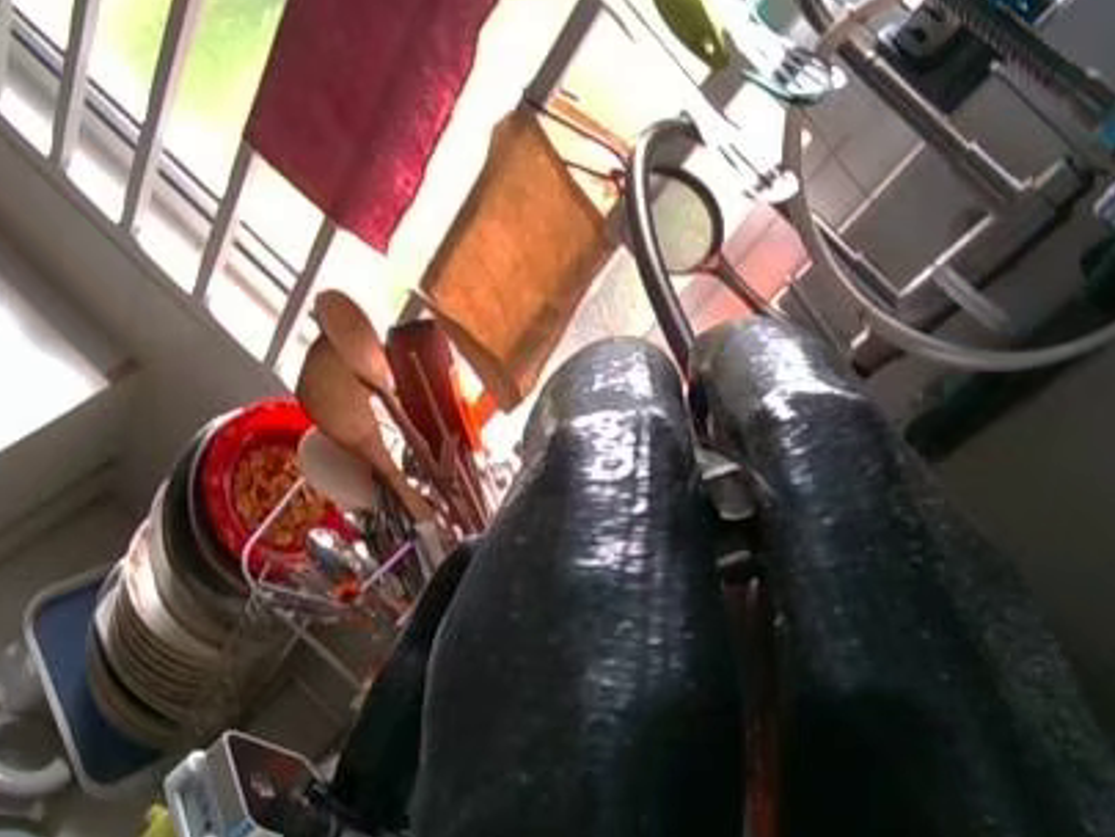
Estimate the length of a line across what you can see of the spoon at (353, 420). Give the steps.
Real size ≈ 15.3 cm
Edges: (307, 362), (428, 515)
Size in the image = sqrt((428 - 307)^2 + (515 - 362)^2) = 195 px
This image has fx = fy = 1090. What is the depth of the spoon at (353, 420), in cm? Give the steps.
Depth = focal length * real size / size in the image = 1090 * 15.3 / 195 = 85.5 cm
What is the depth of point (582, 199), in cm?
75.8
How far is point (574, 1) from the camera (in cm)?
72.6
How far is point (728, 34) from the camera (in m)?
0.568
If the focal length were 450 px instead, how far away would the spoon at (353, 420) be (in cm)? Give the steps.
Depth = focal length * real size / size in the image = 450 * 15.3 / 195 = 35.3 cm
